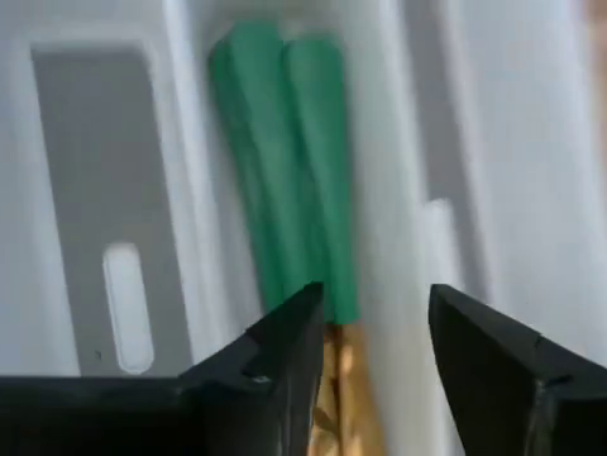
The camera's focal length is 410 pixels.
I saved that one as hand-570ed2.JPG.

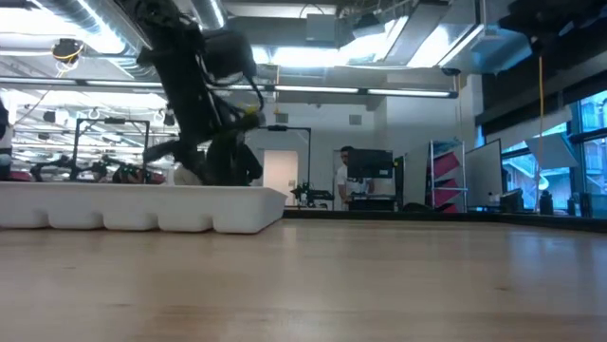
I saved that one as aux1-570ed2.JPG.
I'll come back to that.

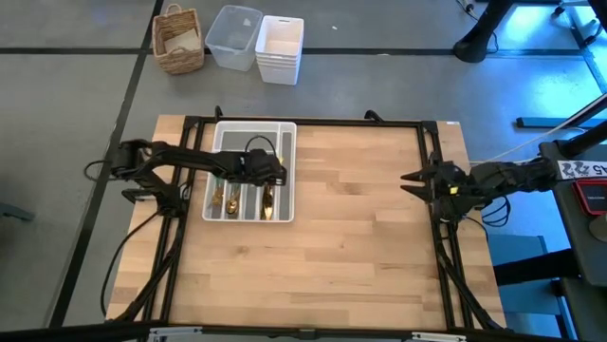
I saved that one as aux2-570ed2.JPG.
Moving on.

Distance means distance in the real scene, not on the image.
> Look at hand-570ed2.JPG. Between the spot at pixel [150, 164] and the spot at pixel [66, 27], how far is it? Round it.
~0.05 m
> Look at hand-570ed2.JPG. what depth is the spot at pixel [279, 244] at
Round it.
~0.13 m
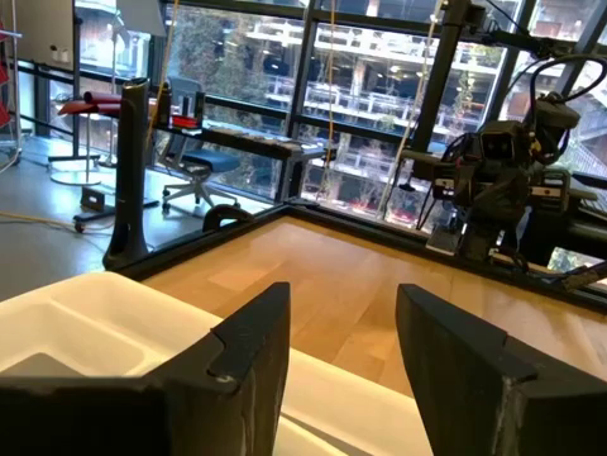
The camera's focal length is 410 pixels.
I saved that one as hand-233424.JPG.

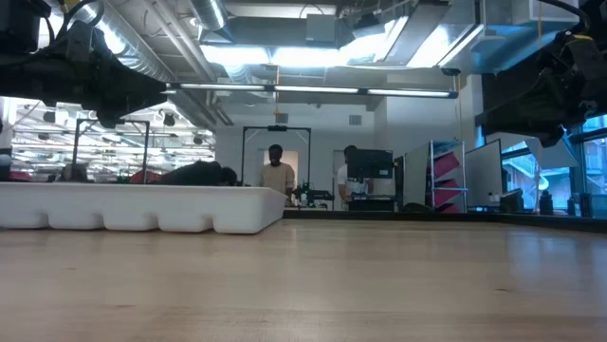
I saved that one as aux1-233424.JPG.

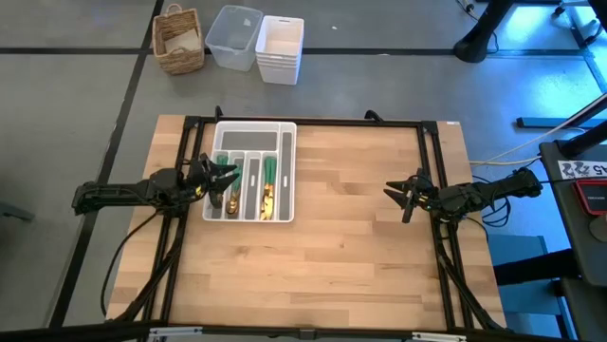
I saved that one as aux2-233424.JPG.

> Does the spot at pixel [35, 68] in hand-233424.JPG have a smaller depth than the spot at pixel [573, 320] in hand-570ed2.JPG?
nope
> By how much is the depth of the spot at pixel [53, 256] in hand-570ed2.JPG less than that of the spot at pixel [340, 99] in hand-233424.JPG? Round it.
3.34 m
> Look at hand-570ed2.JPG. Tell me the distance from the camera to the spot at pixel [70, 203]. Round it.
~0.13 m
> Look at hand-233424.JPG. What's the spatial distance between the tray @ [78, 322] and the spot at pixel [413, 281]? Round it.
~0.47 m
